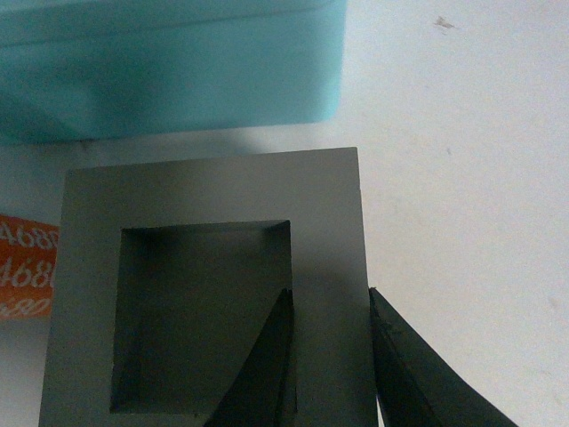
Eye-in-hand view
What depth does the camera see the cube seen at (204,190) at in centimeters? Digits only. 10.2
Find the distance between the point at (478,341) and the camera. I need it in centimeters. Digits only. 16.1
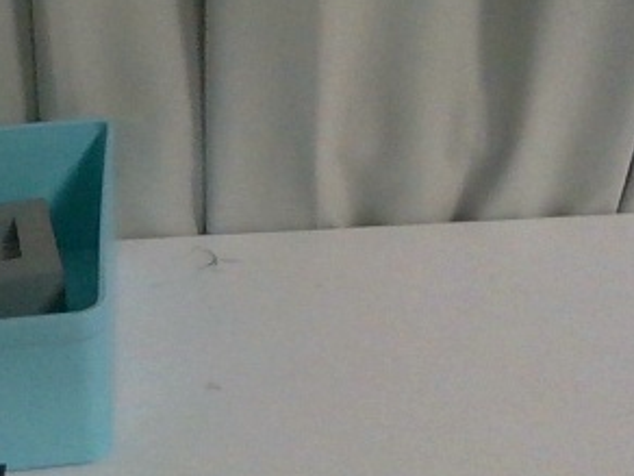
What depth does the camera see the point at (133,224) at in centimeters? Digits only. 63.7
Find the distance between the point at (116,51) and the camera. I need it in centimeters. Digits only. 56.3
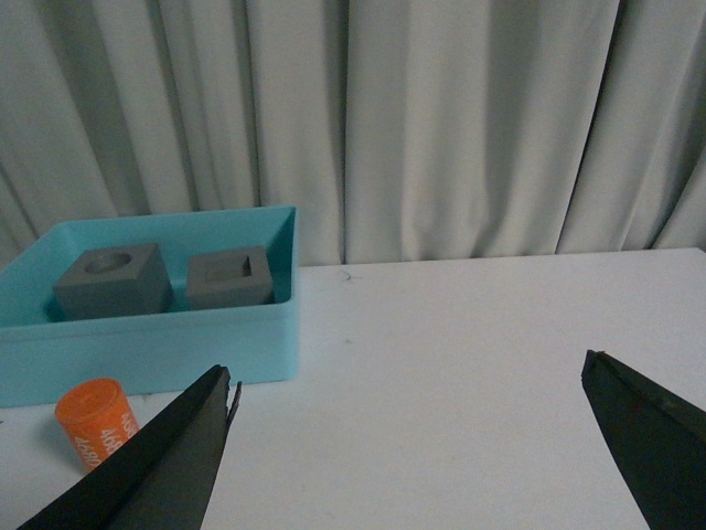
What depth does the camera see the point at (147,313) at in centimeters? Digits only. 49.2
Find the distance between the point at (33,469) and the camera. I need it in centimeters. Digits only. 37.4
